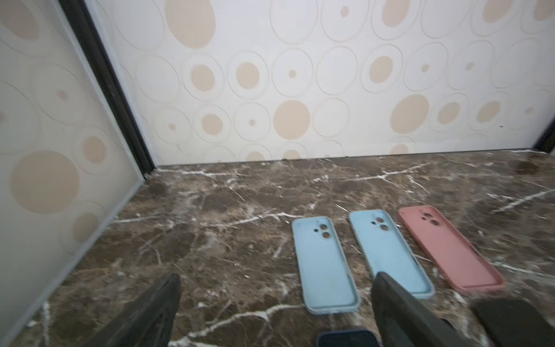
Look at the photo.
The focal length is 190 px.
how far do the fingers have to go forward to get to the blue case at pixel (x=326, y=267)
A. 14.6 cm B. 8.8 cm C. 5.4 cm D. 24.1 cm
A. 14.6 cm
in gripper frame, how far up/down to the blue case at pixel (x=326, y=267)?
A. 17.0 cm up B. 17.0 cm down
B. 17.0 cm down
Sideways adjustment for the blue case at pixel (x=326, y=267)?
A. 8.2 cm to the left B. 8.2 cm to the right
B. 8.2 cm to the right
